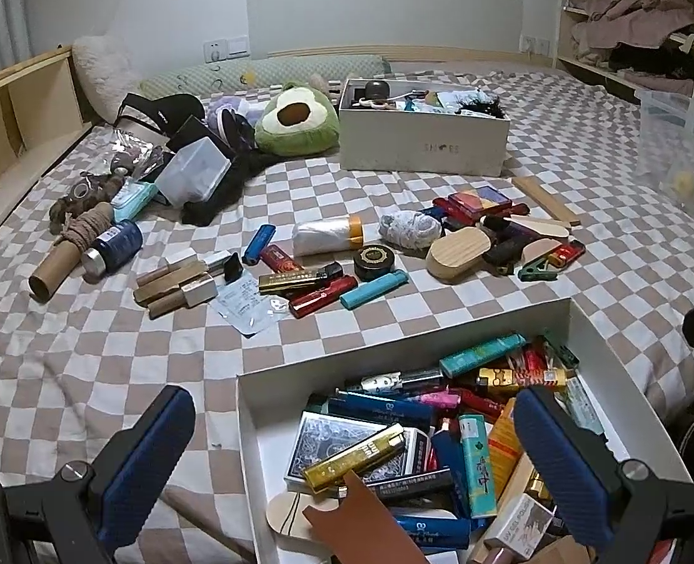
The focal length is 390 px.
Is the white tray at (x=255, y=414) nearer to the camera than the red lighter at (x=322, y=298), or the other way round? The white tray
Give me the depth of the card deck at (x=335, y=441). 27.1 cm
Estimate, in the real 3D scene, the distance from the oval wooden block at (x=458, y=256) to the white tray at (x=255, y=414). 28.4 cm
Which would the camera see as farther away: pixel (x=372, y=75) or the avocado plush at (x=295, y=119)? Pixel (x=372, y=75)
